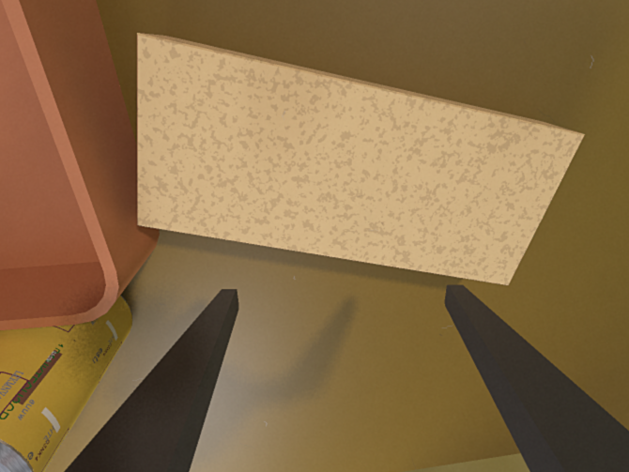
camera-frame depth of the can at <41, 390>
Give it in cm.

19.2cm.

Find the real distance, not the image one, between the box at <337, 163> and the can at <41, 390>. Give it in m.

0.188m.

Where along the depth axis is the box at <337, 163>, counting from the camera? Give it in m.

0.194m.

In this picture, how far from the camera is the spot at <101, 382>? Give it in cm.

31.2cm.

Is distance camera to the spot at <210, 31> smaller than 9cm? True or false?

False.

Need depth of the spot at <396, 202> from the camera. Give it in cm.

20.5cm.

